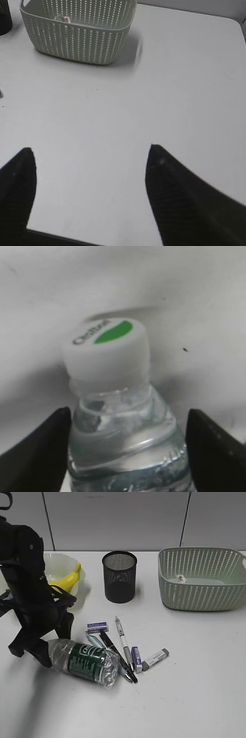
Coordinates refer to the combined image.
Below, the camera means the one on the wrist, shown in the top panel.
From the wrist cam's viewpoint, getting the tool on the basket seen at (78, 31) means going up.
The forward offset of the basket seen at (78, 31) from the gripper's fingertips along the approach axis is 0.358 m.
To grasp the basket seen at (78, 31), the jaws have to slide left.
